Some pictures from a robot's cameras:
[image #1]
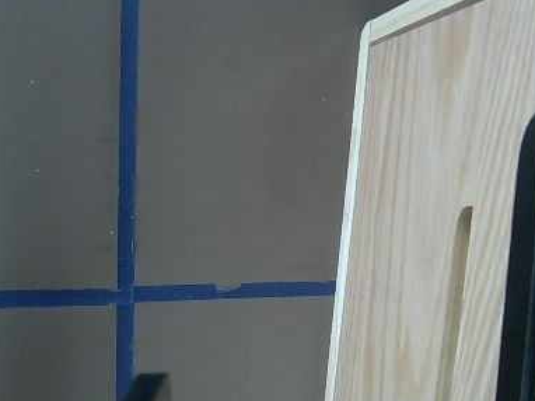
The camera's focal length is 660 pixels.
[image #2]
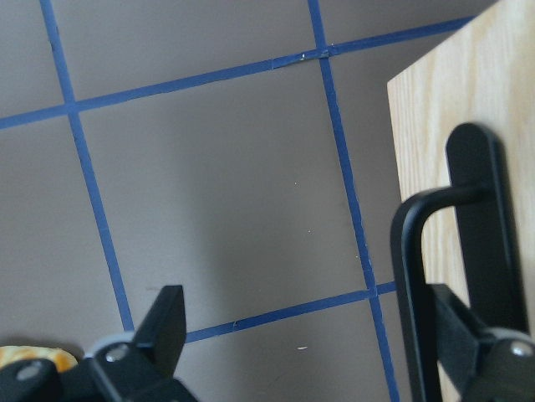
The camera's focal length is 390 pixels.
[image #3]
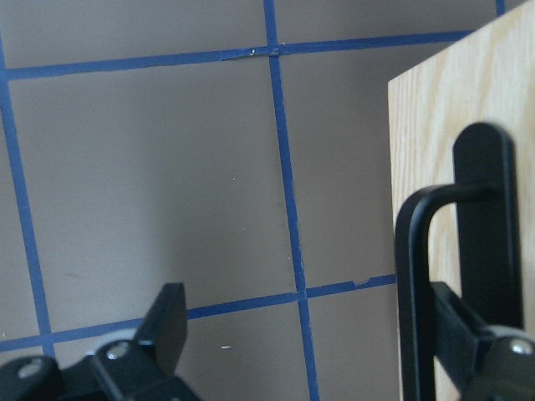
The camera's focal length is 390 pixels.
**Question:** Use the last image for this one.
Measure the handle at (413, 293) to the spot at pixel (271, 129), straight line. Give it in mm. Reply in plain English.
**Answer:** About 262 millimetres apart.

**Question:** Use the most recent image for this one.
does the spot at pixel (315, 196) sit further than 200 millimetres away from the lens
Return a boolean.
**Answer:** true

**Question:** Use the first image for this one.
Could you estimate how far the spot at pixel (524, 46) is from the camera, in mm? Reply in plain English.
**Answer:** Depth: 249 millimetres.

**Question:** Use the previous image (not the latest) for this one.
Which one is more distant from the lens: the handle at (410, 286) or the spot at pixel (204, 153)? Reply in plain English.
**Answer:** The spot at pixel (204, 153), it's more distant.

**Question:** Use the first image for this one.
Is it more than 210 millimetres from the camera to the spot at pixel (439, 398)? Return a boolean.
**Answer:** true

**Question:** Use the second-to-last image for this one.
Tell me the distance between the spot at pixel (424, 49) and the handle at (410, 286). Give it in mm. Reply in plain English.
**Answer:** My estimate is 308 millimetres.

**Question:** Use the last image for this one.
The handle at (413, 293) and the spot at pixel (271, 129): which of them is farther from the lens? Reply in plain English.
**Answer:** The spot at pixel (271, 129) is the more distant one.

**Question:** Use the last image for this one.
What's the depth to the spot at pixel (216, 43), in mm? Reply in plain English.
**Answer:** That's 360 millimetres.

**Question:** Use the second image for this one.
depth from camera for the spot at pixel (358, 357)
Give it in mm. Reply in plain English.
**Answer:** 392 millimetres from the camera.

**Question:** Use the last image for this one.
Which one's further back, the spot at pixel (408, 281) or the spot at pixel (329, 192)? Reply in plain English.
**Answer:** Probably the spot at pixel (329, 192).

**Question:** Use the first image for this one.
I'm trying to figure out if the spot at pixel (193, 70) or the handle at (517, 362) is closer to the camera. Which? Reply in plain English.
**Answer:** The handle at (517, 362) is the nearer one.

